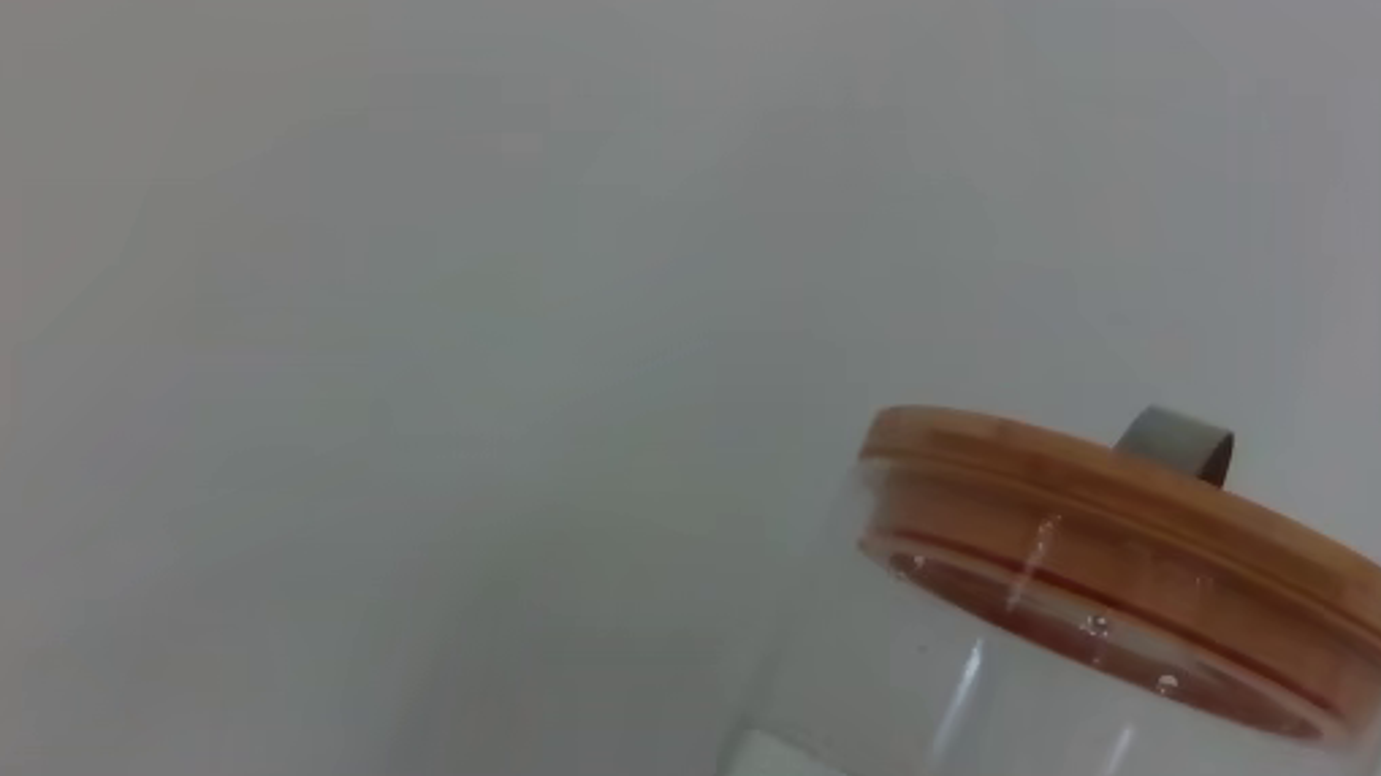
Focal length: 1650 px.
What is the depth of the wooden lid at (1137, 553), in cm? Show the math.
Physical size ≈ 4.5 cm
Opposite edges: (1093, 667), (1171, 470)
Size in pixels = √((1171 - 1093)² + (667 - 470)²) = 212 px
Distance = focal length · physical size / size in pixels = 1650 · 4.5 / 212 = 35.0 cm
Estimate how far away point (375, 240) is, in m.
0.487
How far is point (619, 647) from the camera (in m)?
0.537
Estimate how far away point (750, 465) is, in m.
0.544
